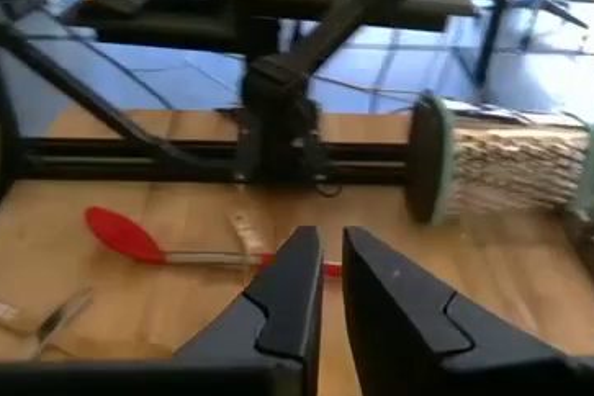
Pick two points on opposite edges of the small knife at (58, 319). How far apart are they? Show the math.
Real size ~ 7.4 cm
Edge pixels: (36, 344), (89, 288)
Size in the image = sqrt((89 - 36)**2 + (344 - 288)**2) = 77 px
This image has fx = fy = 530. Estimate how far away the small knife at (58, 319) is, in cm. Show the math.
Distance = focal length * real size / size in the image = 530 * 7.4 / 77 = 50.9 cm
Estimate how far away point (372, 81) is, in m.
2.742
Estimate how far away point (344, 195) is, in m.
0.721
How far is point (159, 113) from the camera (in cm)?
87.3
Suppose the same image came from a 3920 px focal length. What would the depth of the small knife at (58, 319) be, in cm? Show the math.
Distance = focal length * real size / size in the image = 3920 * 7.4 / 77 = 376.7 cm
